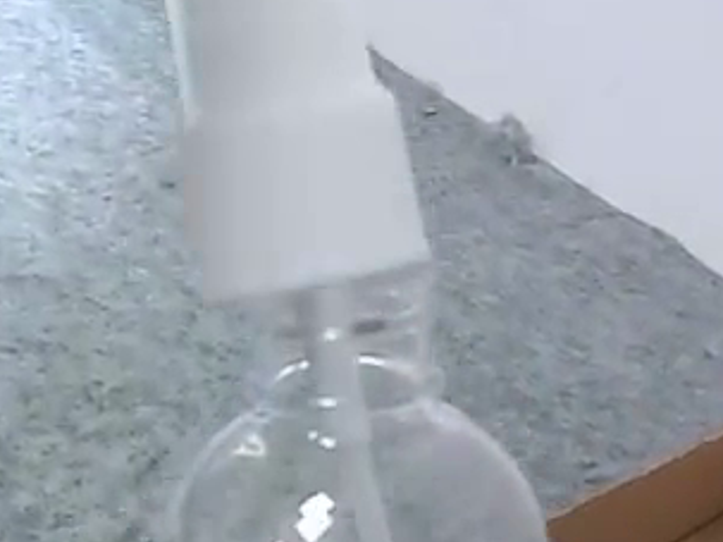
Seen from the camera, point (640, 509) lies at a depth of 30.6 cm.
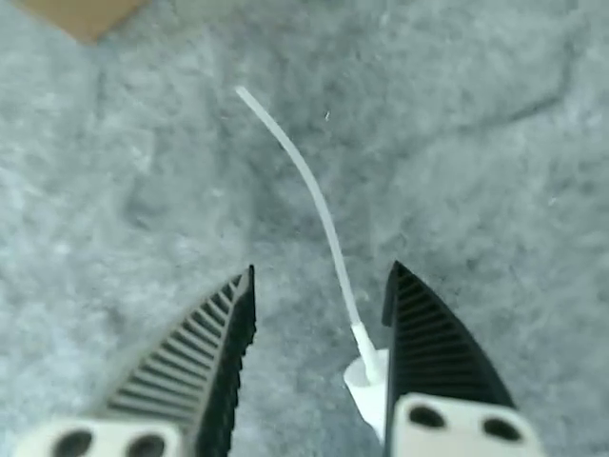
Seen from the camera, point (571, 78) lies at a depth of 15.2 cm.
